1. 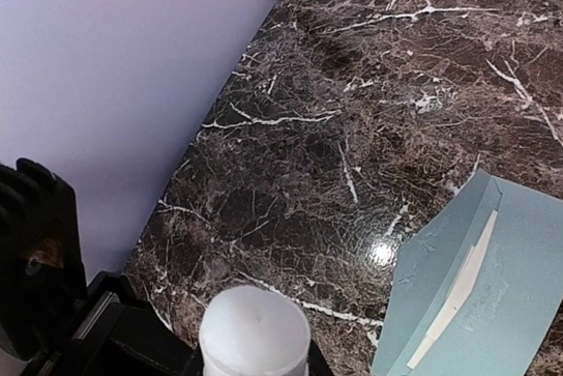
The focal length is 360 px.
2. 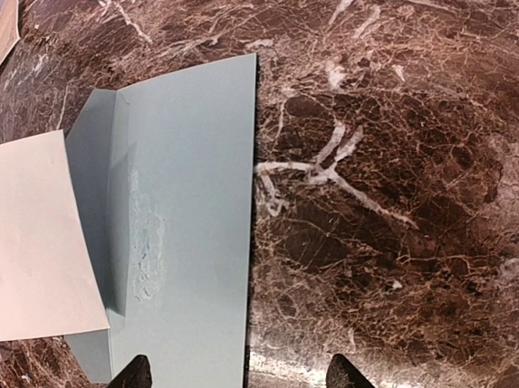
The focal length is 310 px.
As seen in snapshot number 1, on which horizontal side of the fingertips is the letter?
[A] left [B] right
B
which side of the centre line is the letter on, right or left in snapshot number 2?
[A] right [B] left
B
